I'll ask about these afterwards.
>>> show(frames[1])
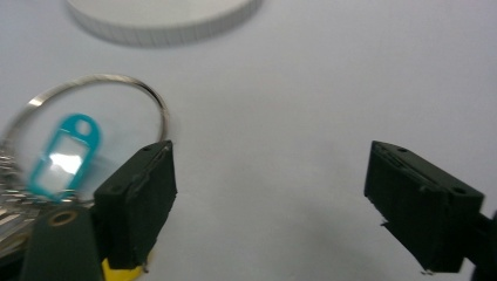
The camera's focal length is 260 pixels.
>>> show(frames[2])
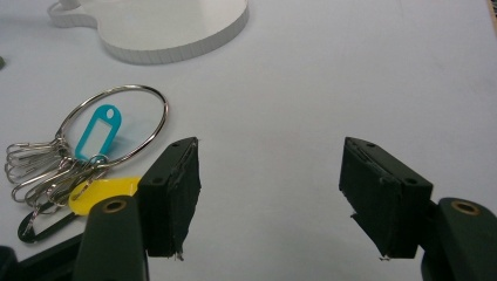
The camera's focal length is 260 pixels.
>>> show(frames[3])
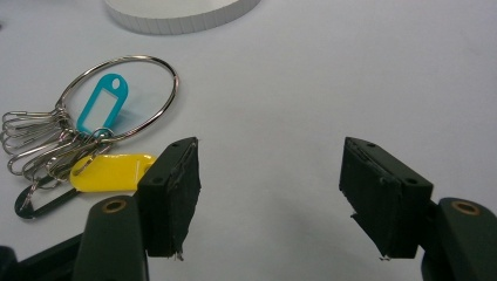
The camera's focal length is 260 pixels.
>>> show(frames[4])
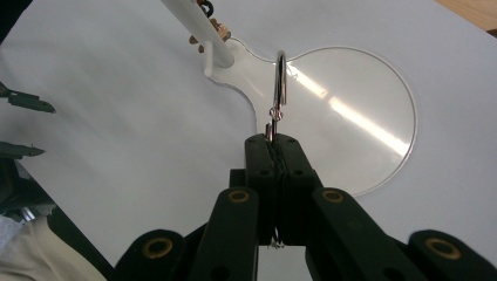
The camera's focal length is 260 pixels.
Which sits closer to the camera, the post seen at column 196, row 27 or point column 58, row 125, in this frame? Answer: The post seen at column 196, row 27
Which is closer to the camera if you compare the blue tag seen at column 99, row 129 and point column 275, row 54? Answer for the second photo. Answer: The blue tag seen at column 99, row 129
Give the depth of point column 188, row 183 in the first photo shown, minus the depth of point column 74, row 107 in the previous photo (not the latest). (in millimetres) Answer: -53 mm
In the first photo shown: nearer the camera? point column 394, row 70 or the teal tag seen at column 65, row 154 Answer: The teal tag seen at column 65, row 154
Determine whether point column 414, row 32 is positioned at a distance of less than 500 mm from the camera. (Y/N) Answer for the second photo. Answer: Y
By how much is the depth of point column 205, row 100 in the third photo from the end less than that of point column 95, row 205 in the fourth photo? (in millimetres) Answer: 145 mm
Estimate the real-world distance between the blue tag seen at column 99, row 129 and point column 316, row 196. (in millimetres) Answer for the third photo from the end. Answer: Roughly 153 mm
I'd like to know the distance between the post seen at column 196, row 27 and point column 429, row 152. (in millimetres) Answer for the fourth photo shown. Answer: Roughly 267 mm
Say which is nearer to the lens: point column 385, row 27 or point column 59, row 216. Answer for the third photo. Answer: Point column 59, row 216
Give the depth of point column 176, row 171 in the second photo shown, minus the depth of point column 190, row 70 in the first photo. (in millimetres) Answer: -100 mm
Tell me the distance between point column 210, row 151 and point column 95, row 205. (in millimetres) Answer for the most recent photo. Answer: Roughly 187 mm
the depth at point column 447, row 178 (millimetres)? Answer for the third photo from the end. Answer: Roughly 152 mm
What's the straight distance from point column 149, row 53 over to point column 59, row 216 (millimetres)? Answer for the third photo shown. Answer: Roughly 141 mm
